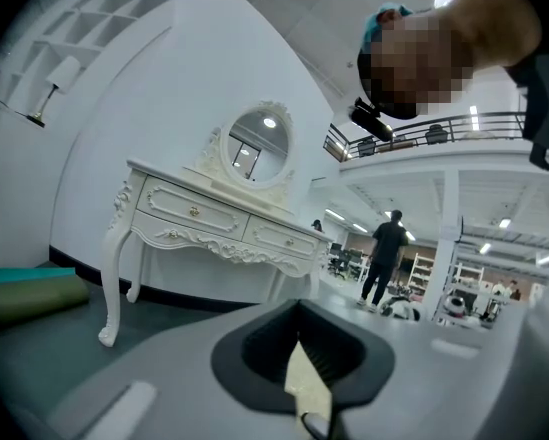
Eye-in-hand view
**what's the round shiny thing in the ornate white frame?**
a mirror

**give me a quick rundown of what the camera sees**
A white vanity with carved trim and an oval mirror stands against a white wall in a large indoor space. Someone leans in at the upper right, and another person in dark clothes stands further back near some shelves. There's a railed upper level above them, and part of the gripper shows at the bottom.

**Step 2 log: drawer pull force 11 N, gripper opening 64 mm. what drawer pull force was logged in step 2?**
11 N

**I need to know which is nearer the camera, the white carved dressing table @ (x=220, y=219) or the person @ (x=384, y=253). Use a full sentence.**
Comparing the white carved dressing table @ (x=220, y=219) with the person @ (x=384, y=253), the nearer to the camera is the white carved dressing table.

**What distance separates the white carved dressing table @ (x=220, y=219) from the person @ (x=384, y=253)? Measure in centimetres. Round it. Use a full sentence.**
Measured point to point, the white carved dressing table @ (x=220, y=219) and the person @ (x=384, y=253) are 241 cm apart.

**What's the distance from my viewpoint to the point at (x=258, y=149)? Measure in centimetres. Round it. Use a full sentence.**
The depth of the point at (x=258, y=149) is 106 cm.

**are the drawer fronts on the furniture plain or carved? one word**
carved

